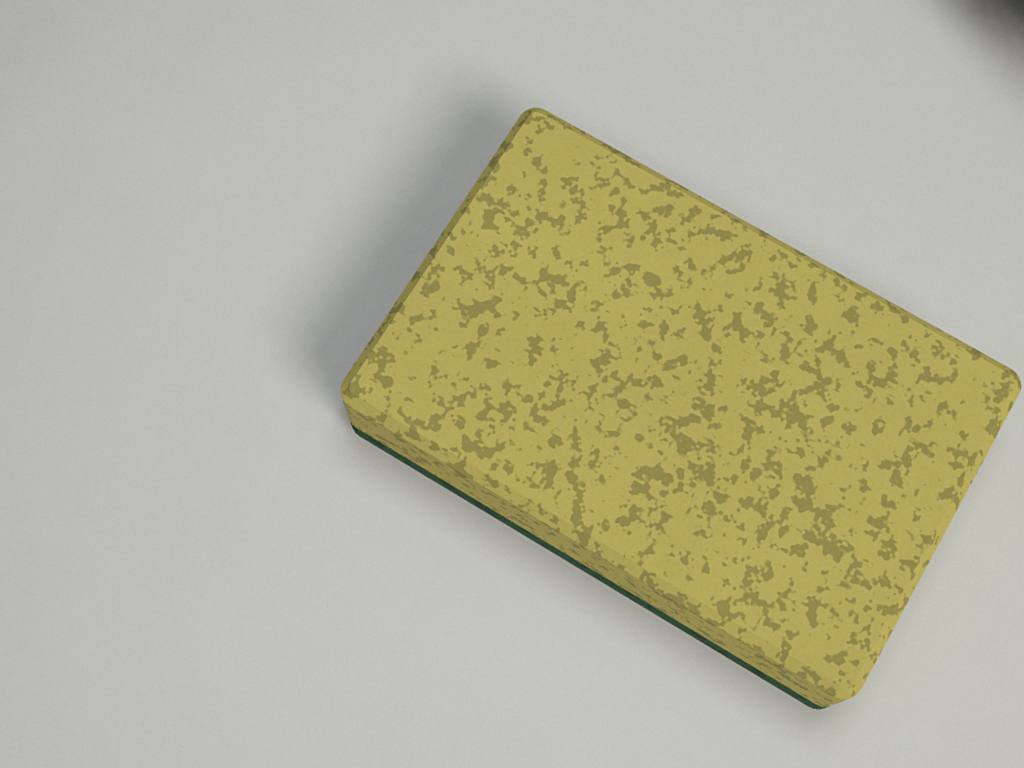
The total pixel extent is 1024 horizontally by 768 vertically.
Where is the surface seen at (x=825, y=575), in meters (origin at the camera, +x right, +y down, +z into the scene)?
(0.059, 0.036, 0.288)

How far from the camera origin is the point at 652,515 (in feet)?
0.95

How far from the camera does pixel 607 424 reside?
0.30m

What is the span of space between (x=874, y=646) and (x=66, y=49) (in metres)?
0.22

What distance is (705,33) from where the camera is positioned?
0.35 m

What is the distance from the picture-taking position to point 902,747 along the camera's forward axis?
30.6 centimetres

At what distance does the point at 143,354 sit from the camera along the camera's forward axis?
1.074ft

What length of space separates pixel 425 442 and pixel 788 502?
0.07 m

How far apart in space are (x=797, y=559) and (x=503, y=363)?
67 millimetres

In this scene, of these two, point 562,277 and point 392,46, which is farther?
point 392,46

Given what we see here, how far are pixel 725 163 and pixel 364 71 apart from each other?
0.275 ft

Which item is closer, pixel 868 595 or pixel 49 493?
pixel 868 595

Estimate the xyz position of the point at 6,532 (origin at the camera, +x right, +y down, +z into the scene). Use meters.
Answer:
(-0.104, 0.031, 0.316)

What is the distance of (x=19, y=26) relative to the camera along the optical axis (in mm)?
349

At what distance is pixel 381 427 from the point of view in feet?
0.98

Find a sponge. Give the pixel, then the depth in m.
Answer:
[681,407], 0.297 m

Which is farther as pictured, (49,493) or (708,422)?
(49,493)

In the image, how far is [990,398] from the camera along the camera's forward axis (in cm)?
29.8
